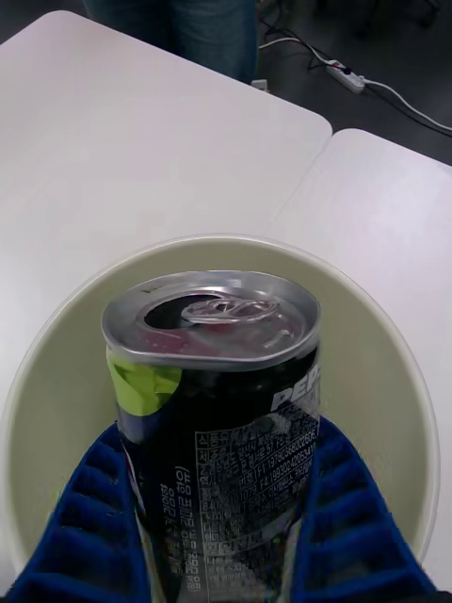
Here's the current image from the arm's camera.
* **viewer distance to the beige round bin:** 212 millimeters
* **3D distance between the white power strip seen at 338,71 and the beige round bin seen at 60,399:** 2169 millimeters
